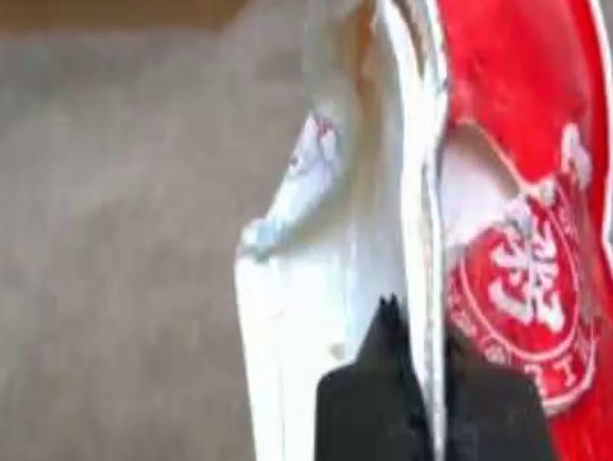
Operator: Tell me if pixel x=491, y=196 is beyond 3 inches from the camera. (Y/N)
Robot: Y
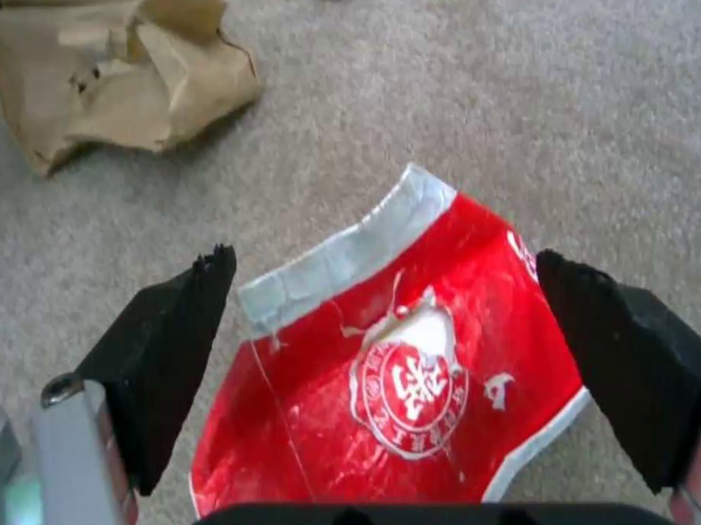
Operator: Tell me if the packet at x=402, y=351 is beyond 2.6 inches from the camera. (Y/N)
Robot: Y
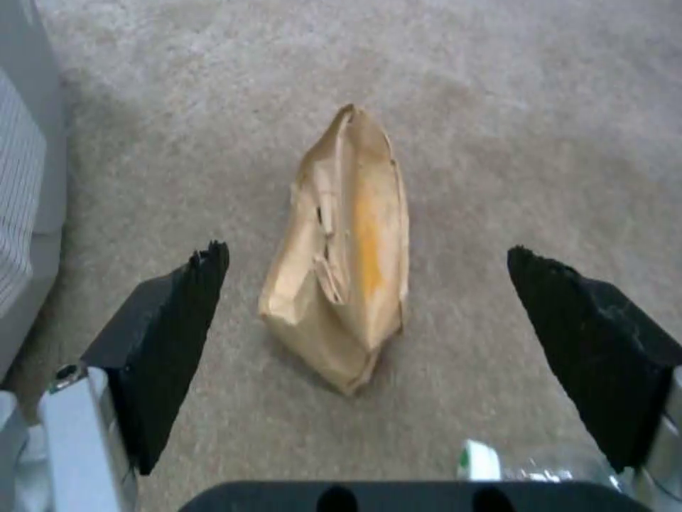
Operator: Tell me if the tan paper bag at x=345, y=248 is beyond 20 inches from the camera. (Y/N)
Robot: N
